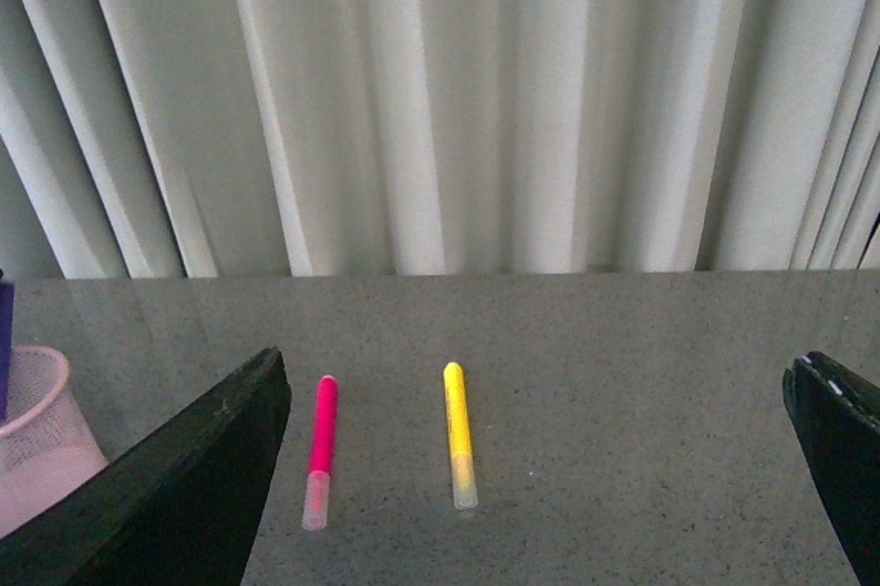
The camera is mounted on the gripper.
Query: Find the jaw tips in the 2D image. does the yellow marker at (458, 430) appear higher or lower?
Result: lower
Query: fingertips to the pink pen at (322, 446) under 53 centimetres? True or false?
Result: true
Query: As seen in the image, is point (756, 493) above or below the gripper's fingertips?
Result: below
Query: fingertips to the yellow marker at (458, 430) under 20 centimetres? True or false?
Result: false
